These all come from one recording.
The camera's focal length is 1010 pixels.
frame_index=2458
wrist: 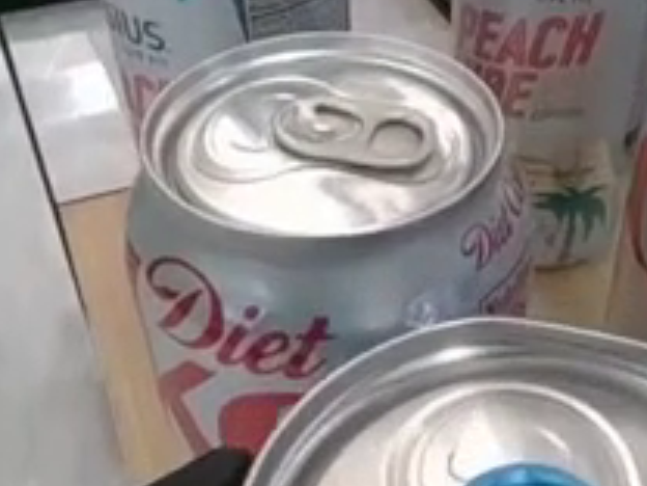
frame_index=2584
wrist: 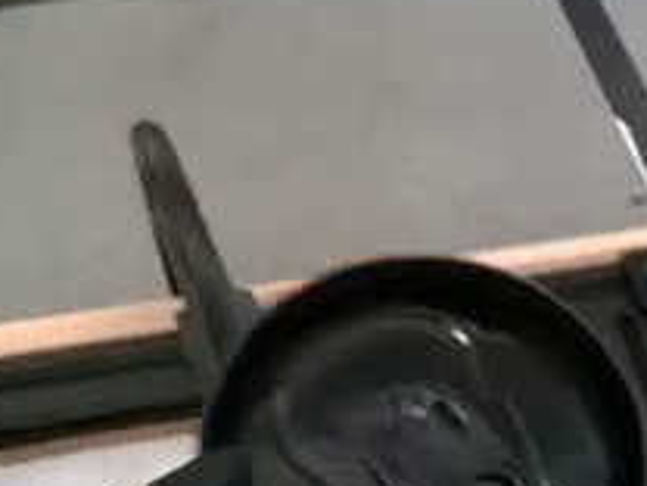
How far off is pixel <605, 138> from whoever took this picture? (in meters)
1.400 metres
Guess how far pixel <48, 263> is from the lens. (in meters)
1.348 metres
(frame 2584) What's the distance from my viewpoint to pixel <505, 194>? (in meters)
1.356 metres
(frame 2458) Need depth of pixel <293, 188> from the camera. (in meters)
0.146 metres
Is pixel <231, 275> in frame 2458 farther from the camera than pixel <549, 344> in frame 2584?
Yes
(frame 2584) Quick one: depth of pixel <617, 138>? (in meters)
1.397 metres
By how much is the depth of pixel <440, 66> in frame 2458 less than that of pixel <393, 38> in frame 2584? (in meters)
1.395 metres
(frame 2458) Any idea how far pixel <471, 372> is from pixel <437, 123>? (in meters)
0.065 metres
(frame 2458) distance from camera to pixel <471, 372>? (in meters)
0.099 metres
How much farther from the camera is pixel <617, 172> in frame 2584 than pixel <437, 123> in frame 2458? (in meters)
1.207 metres
